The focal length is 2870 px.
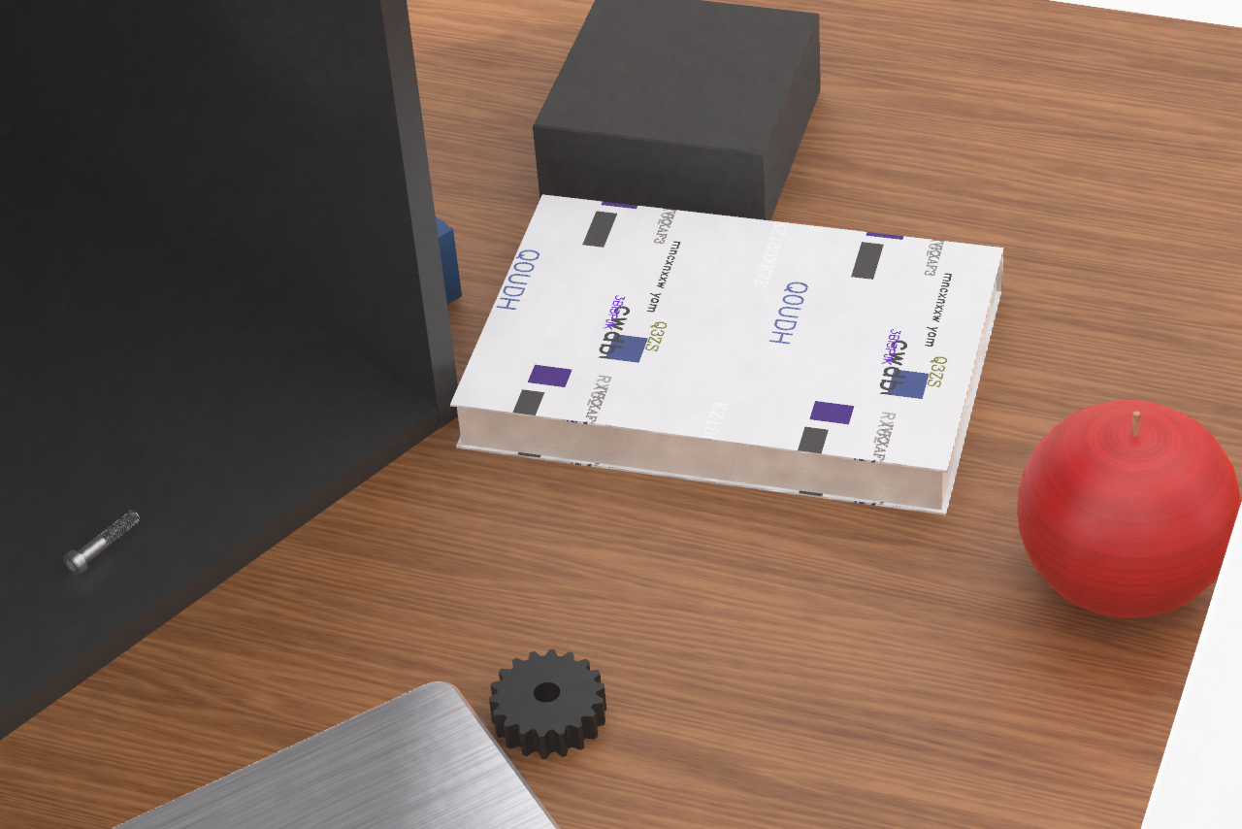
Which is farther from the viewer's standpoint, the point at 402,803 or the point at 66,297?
the point at 66,297

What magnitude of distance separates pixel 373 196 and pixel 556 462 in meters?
0.13

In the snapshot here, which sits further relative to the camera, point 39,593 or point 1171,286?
point 1171,286

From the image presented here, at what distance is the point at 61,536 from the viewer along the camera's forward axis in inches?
43.59

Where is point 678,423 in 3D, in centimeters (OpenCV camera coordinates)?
(2.2, 0.4, 111.5)

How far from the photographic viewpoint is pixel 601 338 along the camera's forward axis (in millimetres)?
1154

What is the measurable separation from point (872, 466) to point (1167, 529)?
0.13 m

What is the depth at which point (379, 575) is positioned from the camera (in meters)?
1.10

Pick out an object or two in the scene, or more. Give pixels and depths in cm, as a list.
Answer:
- gear [547, 704]: 102.8 cm
- book [735, 352]: 114.3 cm

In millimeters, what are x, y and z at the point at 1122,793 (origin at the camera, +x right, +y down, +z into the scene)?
(174, 132, 998)

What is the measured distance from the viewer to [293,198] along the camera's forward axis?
1142 millimetres

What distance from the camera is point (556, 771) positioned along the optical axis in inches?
40.19

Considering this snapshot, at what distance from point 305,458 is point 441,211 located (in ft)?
0.57

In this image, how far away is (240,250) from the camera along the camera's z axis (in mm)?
1201

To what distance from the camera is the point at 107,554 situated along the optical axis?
3.603ft

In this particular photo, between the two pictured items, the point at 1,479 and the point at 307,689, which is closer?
the point at 307,689

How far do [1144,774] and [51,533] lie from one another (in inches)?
16.67

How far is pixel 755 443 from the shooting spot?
1104 millimetres
